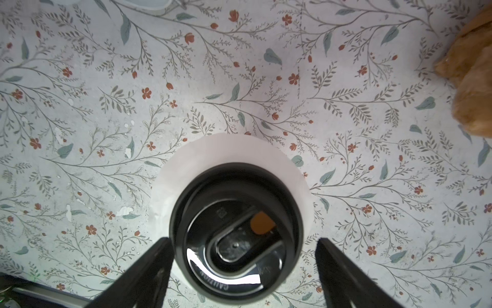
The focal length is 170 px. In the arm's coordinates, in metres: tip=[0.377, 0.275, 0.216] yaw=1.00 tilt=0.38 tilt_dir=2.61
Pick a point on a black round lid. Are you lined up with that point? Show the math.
Black round lid: at (234, 261)
Spot straight below the gripper: (245, 237)
Gap right in the image ≈ -0.006 m
Gap up in the image ≈ -0.016 m
Image right, in the arm's axes = (cos(yaw), sin(yaw)) = (cos(1.00), sin(1.00)) = (0.540, 0.841)
Image up, in the arm's axes = (-sin(yaw), cos(yaw)) = (-0.841, 0.540)
Move = gap right · image right + gap up · image up = -0.006 · (0.540, 0.841) + (-0.016) · (-0.841, 0.540) = (0.010, -0.014) m
Goal = tip + move = (0.377, 0.275) + (0.010, -0.014) = (0.387, 0.261) m
Distance to move = √(0.010² + (-0.014)²) = 0.017 m
Lined up (within 0.02 m)? 0.017 < 0.02, so yes
